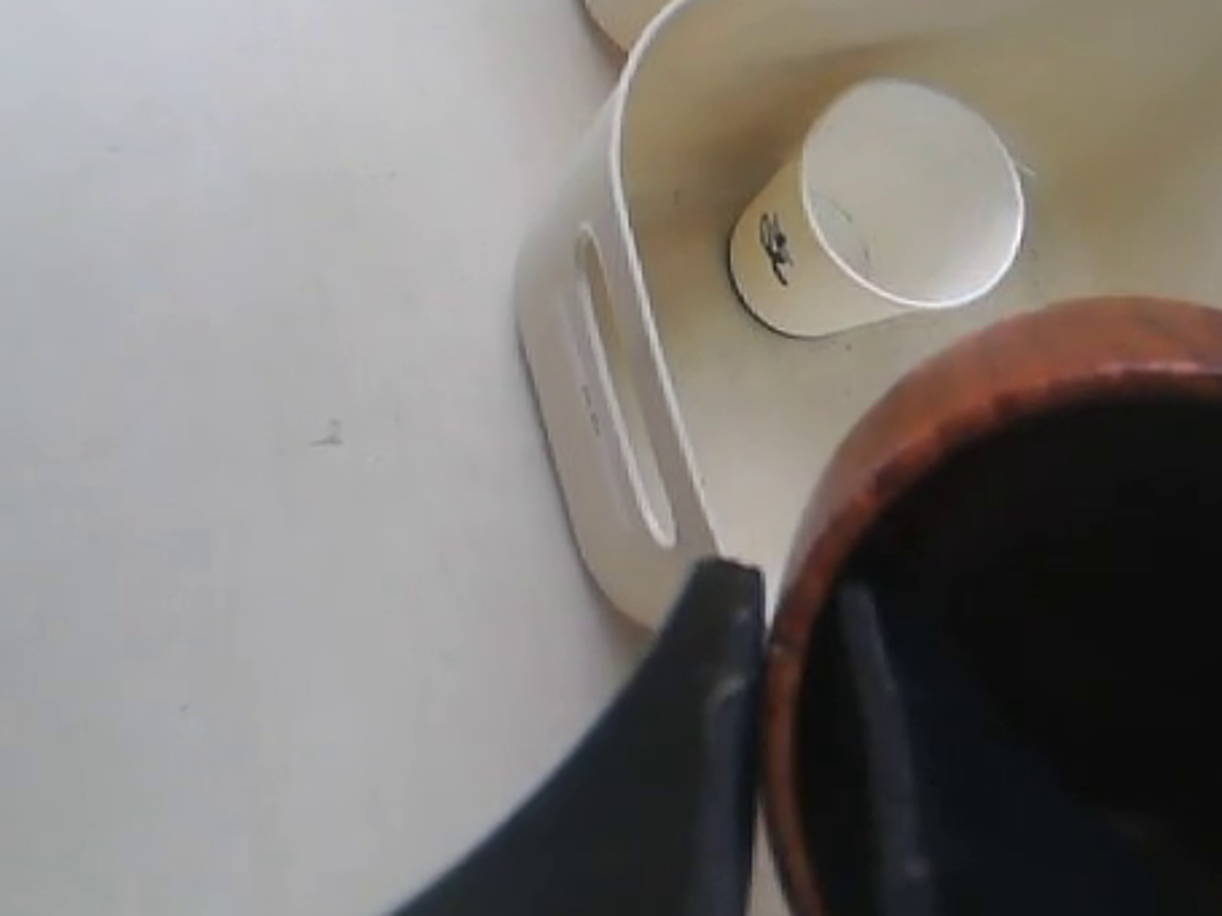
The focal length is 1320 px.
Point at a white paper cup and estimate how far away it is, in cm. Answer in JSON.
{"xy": [876, 213], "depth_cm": 45.7}
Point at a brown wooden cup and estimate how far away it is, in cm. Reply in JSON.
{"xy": [1110, 358], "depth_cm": 10.5}
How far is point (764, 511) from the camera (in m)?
0.43
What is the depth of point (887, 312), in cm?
39.2
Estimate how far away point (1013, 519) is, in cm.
14.0
